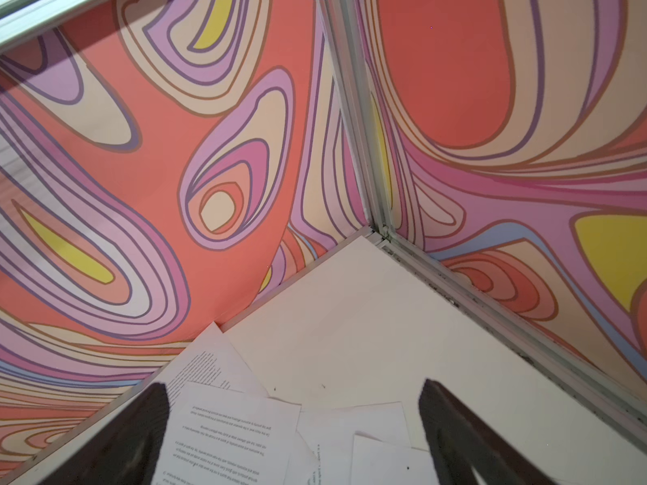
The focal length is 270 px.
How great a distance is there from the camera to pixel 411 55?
319mm

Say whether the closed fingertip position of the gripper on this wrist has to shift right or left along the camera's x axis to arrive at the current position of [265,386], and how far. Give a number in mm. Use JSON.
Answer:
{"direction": "left", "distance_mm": 74}

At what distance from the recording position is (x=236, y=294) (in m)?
0.498

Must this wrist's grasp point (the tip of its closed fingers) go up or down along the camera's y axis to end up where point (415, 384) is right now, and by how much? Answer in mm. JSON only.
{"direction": "down", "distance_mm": 108}

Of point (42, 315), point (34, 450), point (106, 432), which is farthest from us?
point (34, 450)

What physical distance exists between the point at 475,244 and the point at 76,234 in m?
0.531

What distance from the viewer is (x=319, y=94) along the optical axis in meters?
0.415

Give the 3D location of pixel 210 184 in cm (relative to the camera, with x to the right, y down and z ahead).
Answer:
(-17.1, -8.2, 38.9)

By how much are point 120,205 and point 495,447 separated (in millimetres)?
429

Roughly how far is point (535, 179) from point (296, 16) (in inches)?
12.97

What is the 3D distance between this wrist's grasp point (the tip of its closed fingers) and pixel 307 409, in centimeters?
29.8

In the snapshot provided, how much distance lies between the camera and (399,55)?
1.100ft

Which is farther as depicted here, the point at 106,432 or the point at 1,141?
the point at 1,141

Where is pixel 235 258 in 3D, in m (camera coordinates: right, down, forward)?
(-0.157, 0.026, 0.464)

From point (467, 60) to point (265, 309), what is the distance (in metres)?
0.418

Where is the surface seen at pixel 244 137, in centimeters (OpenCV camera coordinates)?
(-11.8, -14.4, 38.7)

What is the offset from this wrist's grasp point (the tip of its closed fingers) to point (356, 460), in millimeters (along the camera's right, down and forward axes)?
(46, 172, 208)

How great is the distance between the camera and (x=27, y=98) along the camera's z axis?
254 millimetres

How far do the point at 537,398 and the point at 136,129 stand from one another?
0.530 meters

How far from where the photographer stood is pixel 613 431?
27.5 centimetres

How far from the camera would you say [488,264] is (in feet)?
1.244

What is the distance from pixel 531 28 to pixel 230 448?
49.7cm

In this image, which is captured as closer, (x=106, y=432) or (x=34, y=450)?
(x=106, y=432)

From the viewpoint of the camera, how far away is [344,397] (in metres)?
0.349

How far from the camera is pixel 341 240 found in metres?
0.562

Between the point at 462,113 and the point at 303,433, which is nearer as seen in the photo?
the point at 462,113

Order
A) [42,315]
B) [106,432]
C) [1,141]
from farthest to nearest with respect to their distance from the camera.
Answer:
[42,315], [1,141], [106,432]
